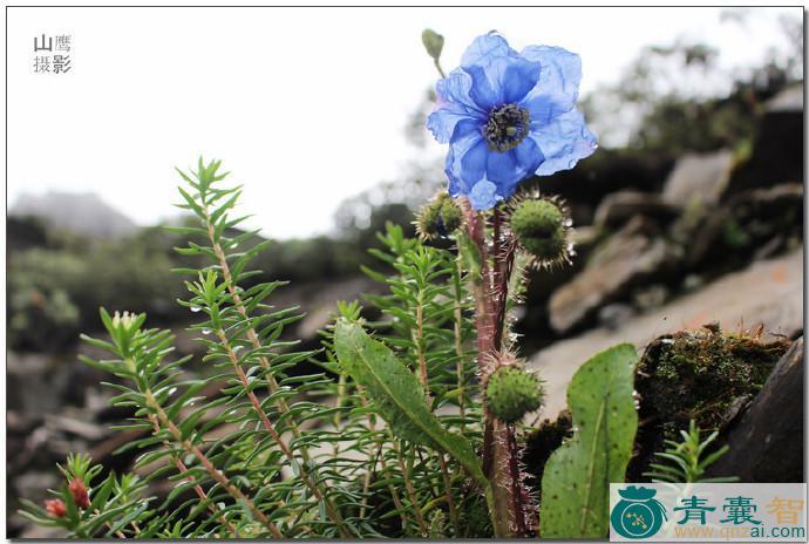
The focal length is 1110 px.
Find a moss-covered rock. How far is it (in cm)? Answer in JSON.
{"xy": [698, 383], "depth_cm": 76.1}
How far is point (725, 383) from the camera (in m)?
0.760
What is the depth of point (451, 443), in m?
0.712
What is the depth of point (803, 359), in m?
0.724
